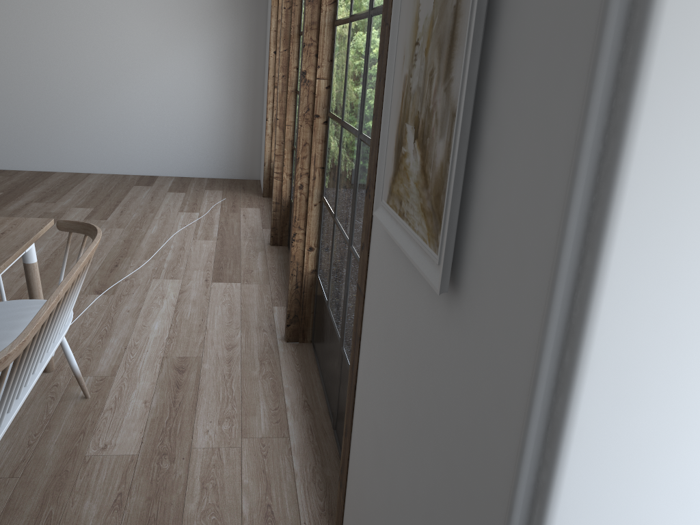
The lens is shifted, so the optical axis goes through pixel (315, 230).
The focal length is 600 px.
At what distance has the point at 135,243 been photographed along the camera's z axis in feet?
16.1

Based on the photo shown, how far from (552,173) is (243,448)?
7.03 feet

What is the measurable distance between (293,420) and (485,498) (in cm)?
203

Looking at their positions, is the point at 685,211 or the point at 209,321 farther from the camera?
the point at 209,321

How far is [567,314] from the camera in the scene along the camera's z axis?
567 millimetres

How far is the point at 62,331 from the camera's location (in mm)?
2342

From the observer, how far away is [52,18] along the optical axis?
685 centimetres

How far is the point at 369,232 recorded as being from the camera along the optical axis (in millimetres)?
1375

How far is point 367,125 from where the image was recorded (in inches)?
84.0

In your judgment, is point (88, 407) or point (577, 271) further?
point (88, 407)

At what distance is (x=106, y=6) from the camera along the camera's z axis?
689 cm

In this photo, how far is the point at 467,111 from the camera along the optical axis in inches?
30.3

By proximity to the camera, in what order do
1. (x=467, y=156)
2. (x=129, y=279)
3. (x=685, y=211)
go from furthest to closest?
(x=129, y=279), (x=467, y=156), (x=685, y=211)

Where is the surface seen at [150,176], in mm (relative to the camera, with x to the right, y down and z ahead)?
(-2030, -656, 7418)

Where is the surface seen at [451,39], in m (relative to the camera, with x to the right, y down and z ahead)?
(0.19, -0.26, 0.83)

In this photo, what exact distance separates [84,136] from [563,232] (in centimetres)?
744

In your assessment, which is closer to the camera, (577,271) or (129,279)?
(577,271)

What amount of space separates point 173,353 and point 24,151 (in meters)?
5.14

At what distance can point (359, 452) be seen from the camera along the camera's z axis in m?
1.42

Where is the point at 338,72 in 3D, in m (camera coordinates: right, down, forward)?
(0.10, -0.73, 2.80)

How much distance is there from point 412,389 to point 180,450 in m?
1.66

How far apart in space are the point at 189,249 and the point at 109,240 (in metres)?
0.68

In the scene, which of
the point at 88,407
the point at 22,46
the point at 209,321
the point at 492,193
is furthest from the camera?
the point at 22,46
